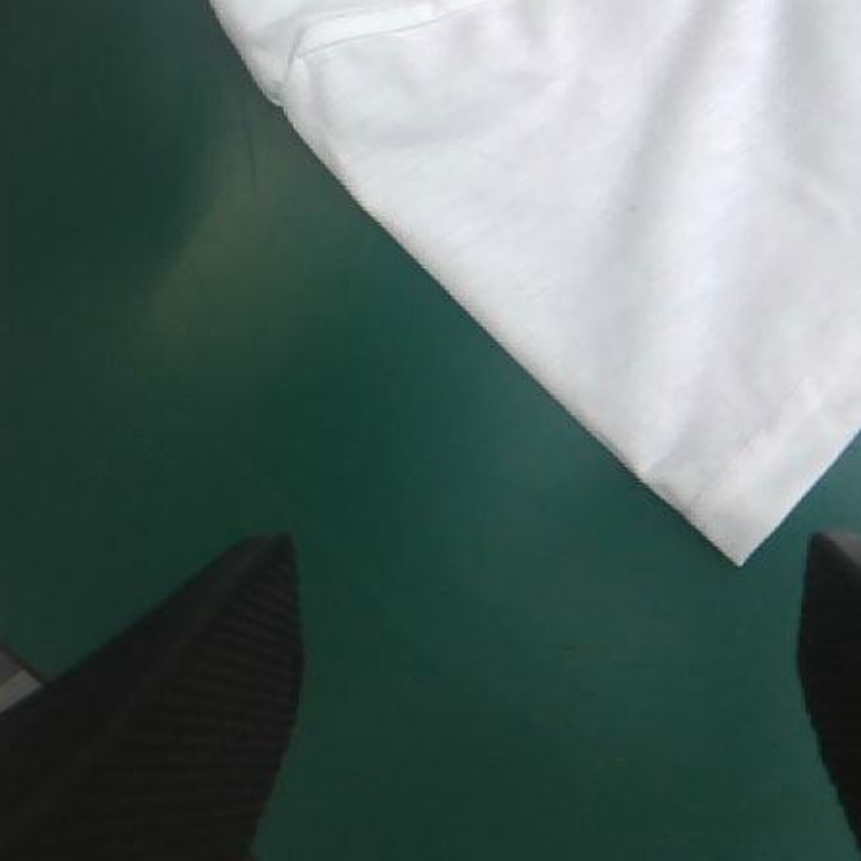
finger-to-T-shirt @ (690, 188) gap (cm): 17.8
